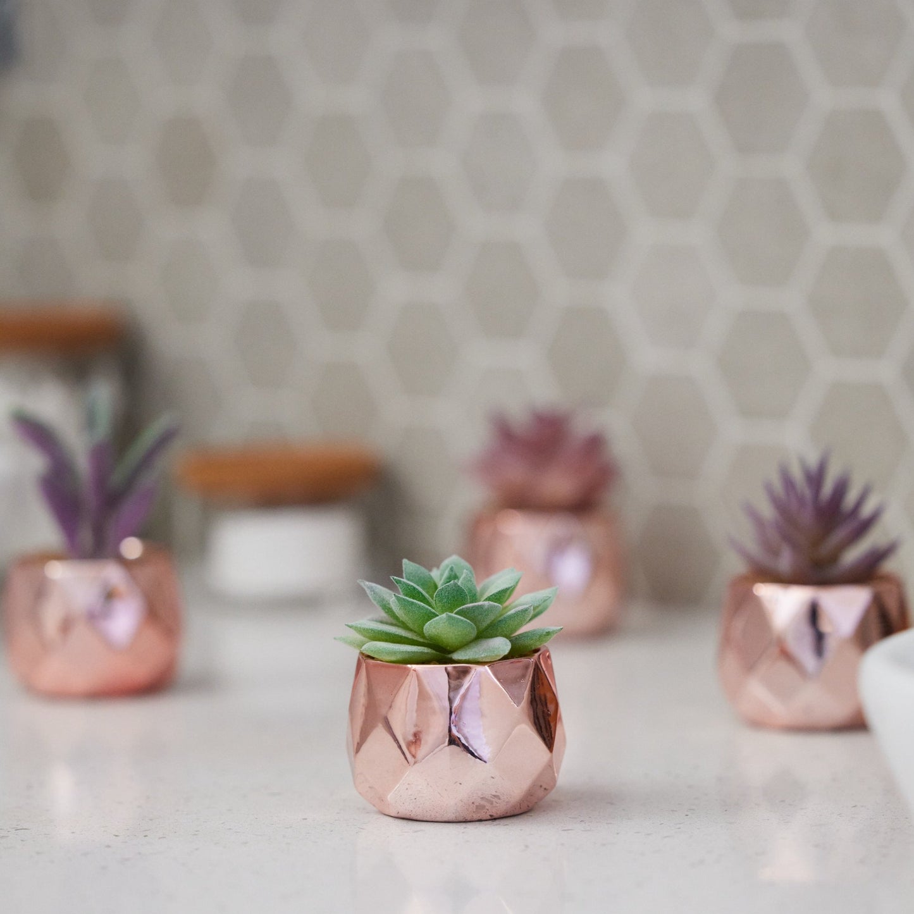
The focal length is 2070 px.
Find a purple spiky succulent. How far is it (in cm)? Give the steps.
Position in the image: (98, 478)
Edge pixels: (90, 394), (112, 555)
Span in pixels = √((112 - 90)² + (555 - 394)²) = 162 px
Physical span ≈ 6.6 cm
Distance = focal length · physical span / span in pixels = 2070 · 6.6 / 162 = 84.3 cm
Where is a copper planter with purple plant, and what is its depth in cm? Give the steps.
Position in the image: (97, 571)
Edge pixels: (88, 694), (100, 390)
Span in pixels = √((100 - 88)² + (694 - 390)²) = 304 px
Physical span ≈ 12.2 cm
Distance = focal length · physical span / span in pixels = 2070 · 12.2 / 304 = 83.1 cm
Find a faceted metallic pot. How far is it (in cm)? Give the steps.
Position in the image: (456, 737)
Edge pixels: (346, 742), (564, 733)
Span in pixels = √((564 - 346)² + (742 - 733)²) = 218 px
Physical span ≈ 6.9 cm
Distance = focal length · physical span / span in pixels = 2070 · 6.9 / 218 = 65.5 cm
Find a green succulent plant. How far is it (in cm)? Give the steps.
Position in the image: (450, 616)
Edge pixels: (349, 623), (560, 627)
Span in pixels = √((560 - 349)² + (627 - 623)²) = 211 px
Physical span ≈ 6.8 cm
Distance = focal length · physical span / span in pixels = 2070 · 6.8 / 211 = 66.7 cm
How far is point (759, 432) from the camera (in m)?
0.99
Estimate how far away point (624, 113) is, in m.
1.01
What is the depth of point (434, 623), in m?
0.66
